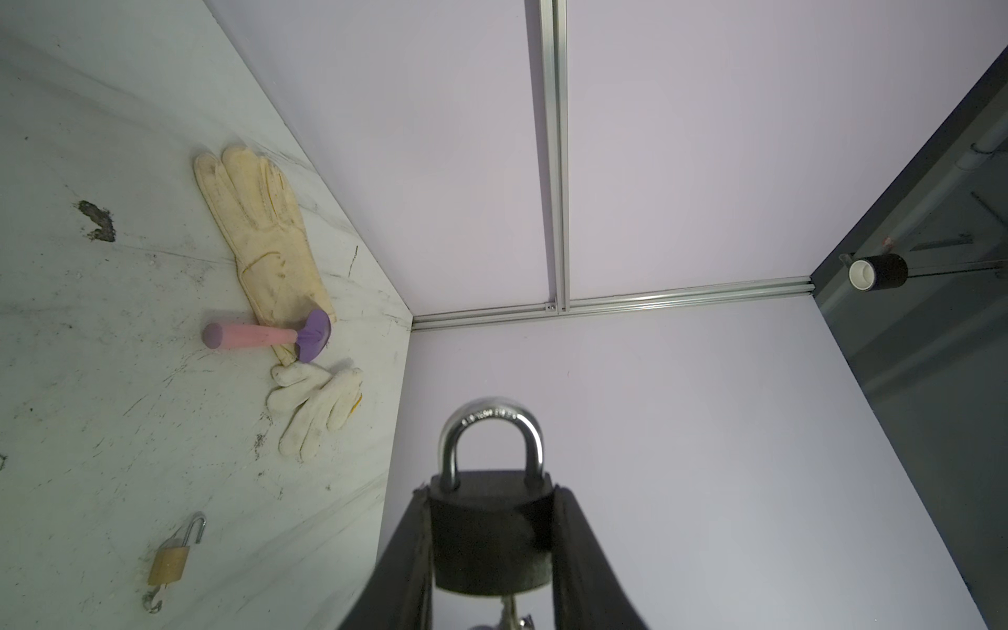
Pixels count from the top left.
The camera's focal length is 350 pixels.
If a pointer landed on the black padlock near (491, 508) when it was meant for the brass padlock near (173, 554), which direction would correct it, right or left?
A) right
B) left
B
If the image were rotated 180 degrees, which side of the brass padlock near (173, 554) would the silver shackle be on, left or right?
A) left
B) right
A
Is `depth(the silver shackle) - depth(the brass padlock near (173, 554))` negative or positive?
A) positive
B) negative
B
Turn the image upside down: which of the black padlock near (491, 508) or the silver shackle would now appear lower?
A) the silver shackle
B) the black padlock
A
